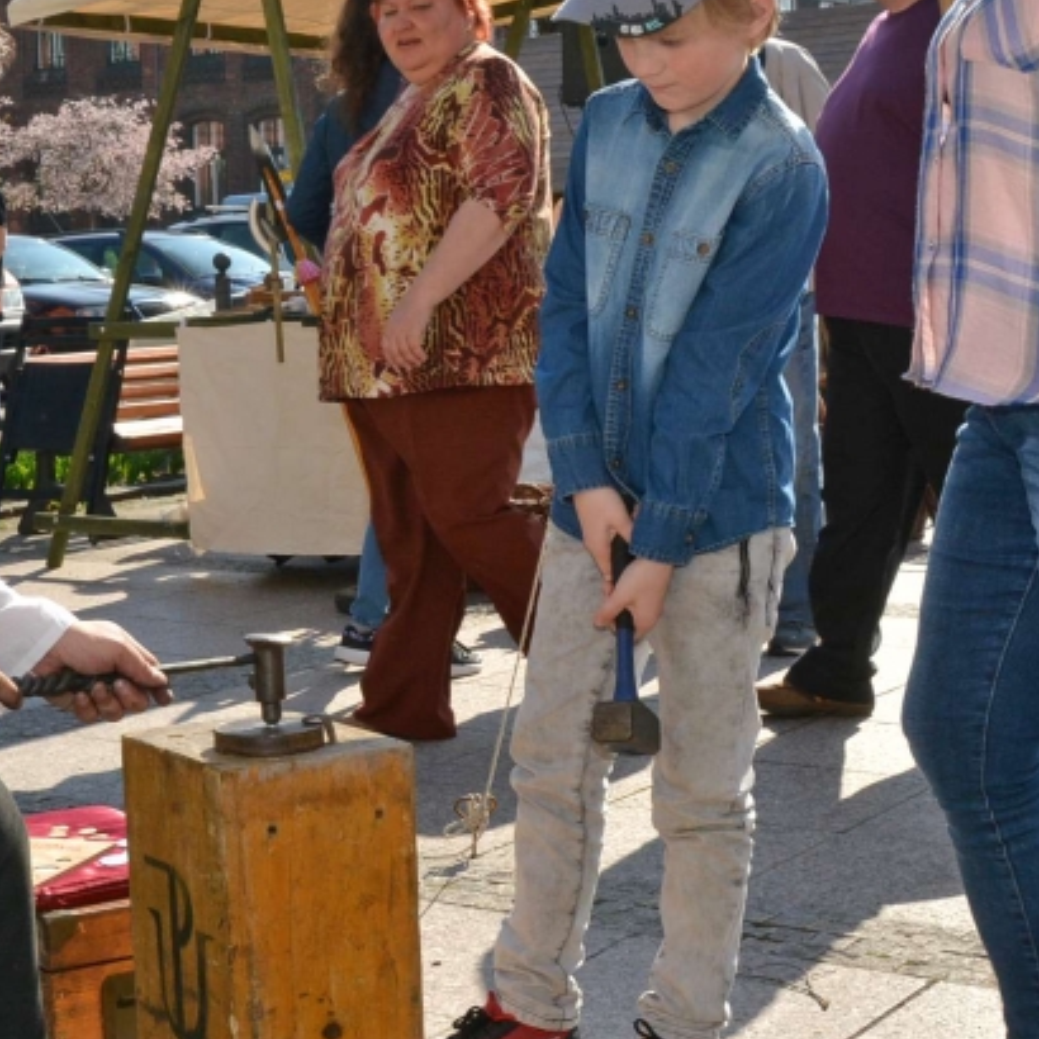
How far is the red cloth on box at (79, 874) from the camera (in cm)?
335.6
